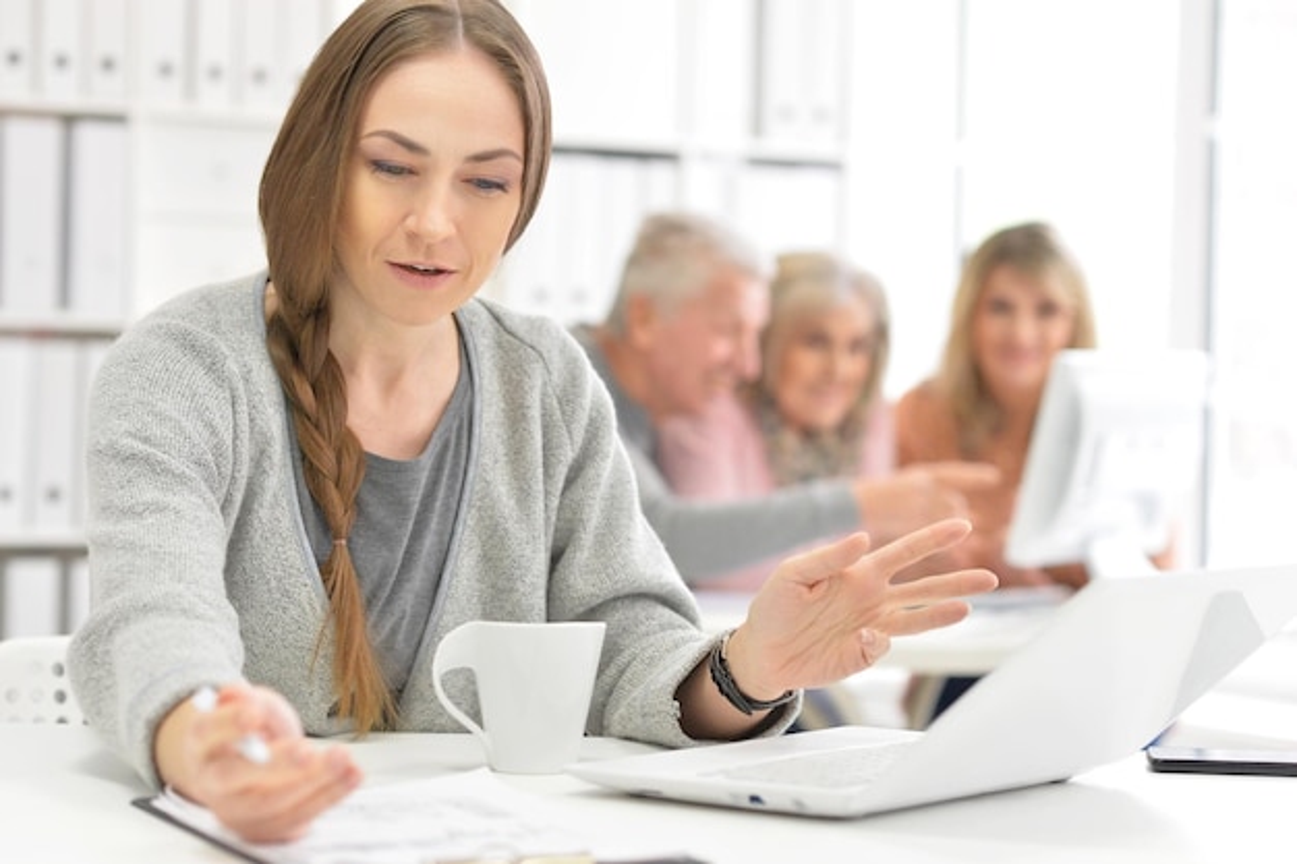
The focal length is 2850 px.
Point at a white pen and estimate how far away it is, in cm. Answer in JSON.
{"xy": [245, 742], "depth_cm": 172.0}
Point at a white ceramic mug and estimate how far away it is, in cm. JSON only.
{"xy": [525, 688], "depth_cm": 202.4}
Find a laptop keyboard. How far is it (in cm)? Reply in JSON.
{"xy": [823, 767], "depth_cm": 199.0}
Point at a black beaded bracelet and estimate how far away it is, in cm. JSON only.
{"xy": [732, 684], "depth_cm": 217.7}
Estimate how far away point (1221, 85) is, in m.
5.436
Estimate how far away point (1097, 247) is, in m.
5.716
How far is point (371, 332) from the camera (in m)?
2.364
